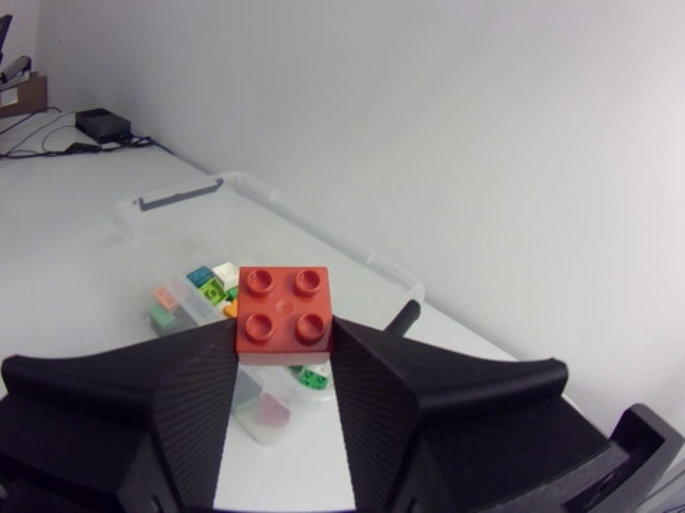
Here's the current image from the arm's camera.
[INFO] the point at (307, 134) depth estimate: 59.8cm.
[INFO] shallower of the point at (210, 49) and the point at (156, 93): The point at (210, 49).
[INFO] range to the red square four-stud duplo brick near (283, 314): 10.0cm.
[INFO] camera depth of the point at (278, 217): 38.3cm.
[INFO] Euclidean the point at (151, 261)–the red square four-stud duplo brick near (283, 314): 19.3cm.
[INFO] depth to the point at (428, 110): 48.0cm.
[INFO] camera depth of the point at (151, 261): 23.5cm.
[INFO] the point at (156, 86) depth: 73.1cm.
